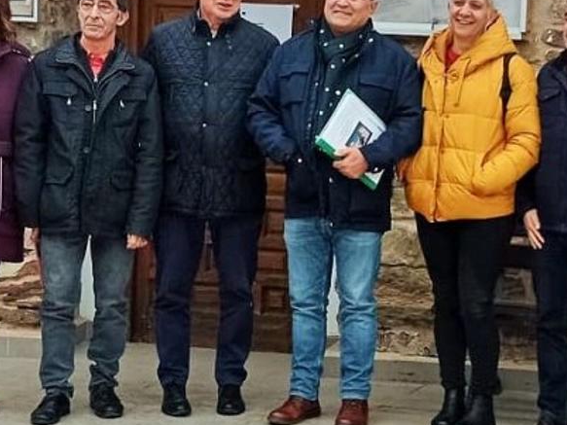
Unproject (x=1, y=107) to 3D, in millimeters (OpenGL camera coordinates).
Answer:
(-1105, 414, -5584)

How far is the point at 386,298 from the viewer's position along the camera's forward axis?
654cm

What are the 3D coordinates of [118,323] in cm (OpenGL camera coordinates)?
(-67, -45, -577)

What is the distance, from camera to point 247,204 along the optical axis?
18.5ft

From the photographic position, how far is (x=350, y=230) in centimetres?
550

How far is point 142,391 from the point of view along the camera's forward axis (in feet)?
20.7

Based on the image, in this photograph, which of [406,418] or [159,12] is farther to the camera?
[159,12]

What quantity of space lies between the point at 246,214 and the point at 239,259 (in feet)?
0.62

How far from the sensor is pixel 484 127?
5.26m

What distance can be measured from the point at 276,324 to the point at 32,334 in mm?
1193

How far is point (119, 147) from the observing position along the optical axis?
219 inches

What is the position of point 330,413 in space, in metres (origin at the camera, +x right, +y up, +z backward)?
(0.20, -0.84, -5.90)

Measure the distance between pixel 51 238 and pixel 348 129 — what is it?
4.19 feet

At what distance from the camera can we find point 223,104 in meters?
5.57

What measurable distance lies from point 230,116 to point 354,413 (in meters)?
1.29

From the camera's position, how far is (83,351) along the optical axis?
7105 mm

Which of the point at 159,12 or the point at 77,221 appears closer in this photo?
the point at 77,221

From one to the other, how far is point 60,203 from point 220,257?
67 centimetres

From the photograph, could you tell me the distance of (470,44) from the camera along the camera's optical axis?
5.35 meters

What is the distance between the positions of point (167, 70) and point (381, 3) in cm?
121
